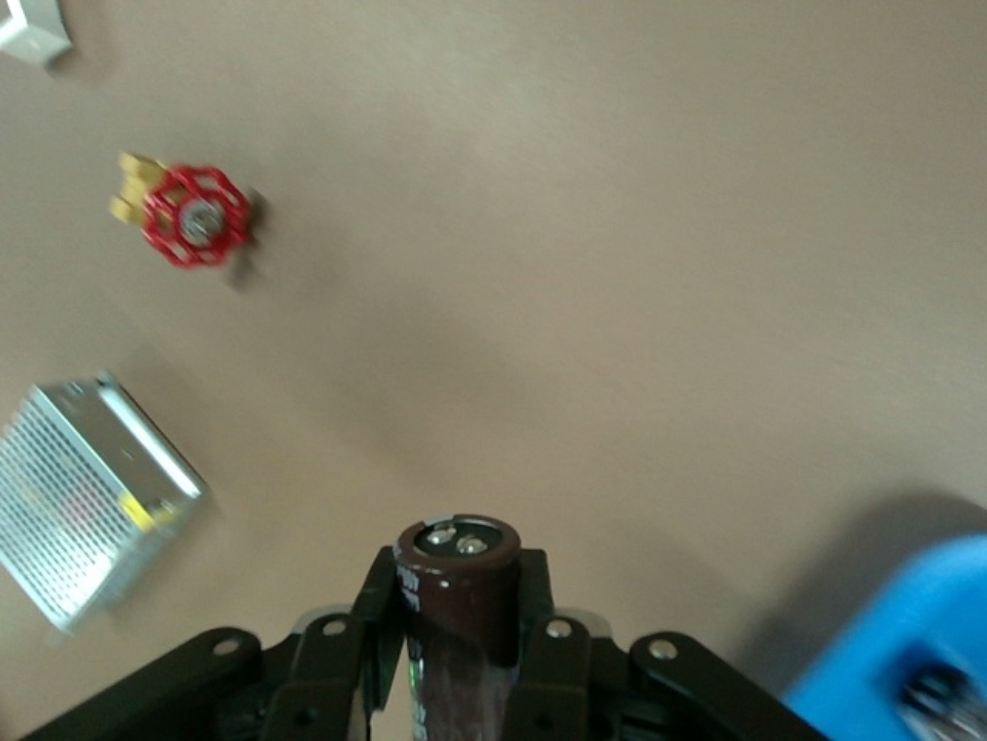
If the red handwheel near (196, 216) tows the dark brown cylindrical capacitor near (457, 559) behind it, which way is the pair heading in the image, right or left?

left

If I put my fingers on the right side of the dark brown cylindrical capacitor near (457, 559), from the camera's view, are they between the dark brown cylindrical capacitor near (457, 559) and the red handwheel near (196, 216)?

no

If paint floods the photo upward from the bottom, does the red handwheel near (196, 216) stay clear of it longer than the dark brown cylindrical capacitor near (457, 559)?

yes

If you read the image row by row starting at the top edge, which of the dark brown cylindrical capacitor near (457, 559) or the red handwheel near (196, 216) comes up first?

the red handwheel

